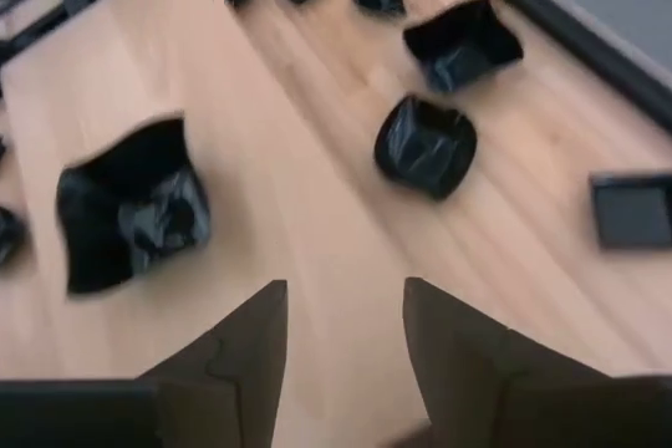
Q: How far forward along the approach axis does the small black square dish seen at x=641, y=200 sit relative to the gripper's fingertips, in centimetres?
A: About 19.6 centimetres.
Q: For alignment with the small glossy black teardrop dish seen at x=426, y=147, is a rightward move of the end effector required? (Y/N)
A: Y.
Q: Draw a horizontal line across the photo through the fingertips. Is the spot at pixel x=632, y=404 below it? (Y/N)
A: Y.
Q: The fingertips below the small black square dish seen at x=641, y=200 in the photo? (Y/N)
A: Y.
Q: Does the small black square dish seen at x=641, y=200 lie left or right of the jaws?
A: Should be right.
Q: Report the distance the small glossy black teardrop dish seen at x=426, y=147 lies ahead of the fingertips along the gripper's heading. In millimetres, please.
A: Looks like 263 millimetres.
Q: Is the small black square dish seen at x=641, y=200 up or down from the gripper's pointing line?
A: Move down.
